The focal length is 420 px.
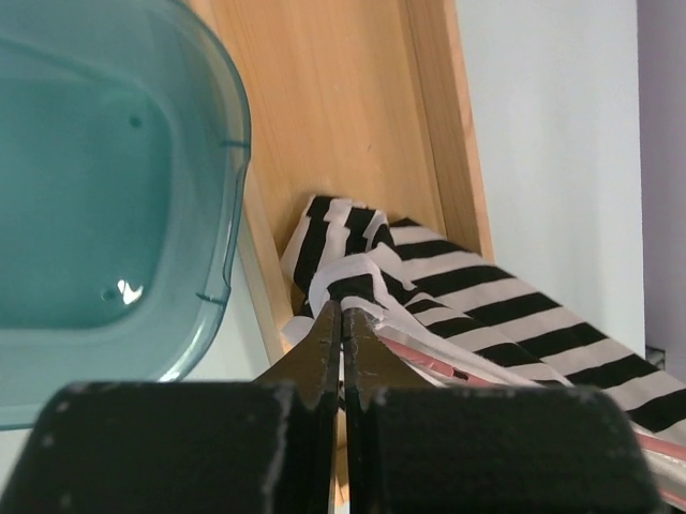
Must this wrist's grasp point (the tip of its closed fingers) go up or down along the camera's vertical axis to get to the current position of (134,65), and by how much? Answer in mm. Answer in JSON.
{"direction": "up", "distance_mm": 147}

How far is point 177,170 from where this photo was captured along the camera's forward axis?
0.315 meters

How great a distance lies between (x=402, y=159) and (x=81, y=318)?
1.009 ft

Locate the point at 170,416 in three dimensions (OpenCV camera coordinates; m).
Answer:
(-0.014, 0.012, 0.033)

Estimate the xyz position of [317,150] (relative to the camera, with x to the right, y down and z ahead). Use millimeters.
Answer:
(-26, -98, 371)

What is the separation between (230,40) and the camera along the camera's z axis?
32.6 cm

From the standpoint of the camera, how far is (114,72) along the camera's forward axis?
285 mm

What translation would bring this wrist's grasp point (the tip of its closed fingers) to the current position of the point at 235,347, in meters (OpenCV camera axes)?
(-0.093, 0.056, 0.206)

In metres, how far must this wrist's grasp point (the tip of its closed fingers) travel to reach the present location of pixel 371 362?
0.060

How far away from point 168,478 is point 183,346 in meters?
0.249

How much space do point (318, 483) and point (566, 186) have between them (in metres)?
0.588

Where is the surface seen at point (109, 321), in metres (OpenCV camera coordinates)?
(-0.174, 0.045, 0.306)

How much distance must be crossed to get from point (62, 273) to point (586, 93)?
630mm

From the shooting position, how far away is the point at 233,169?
26.4cm

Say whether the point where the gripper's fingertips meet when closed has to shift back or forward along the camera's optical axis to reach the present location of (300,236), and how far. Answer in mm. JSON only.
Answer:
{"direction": "forward", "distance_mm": 189}

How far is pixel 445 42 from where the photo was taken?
1.239 feet

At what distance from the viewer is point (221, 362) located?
0.351 meters

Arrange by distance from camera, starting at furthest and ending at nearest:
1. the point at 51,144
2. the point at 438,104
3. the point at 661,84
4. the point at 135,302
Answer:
1. the point at 661,84
2. the point at 438,104
3. the point at 135,302
4. the point at 51,144

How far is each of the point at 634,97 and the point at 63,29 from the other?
706 mm

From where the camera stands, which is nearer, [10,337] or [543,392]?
[543,392]

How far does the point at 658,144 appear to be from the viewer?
2.159 feet

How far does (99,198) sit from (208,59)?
129 mm

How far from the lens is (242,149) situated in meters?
0.263

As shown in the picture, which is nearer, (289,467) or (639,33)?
(289,467)

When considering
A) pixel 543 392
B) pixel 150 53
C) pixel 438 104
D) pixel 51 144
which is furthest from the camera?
pixel 438 104

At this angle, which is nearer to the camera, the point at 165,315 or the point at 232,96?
the point at 232,96

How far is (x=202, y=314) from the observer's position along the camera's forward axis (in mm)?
262
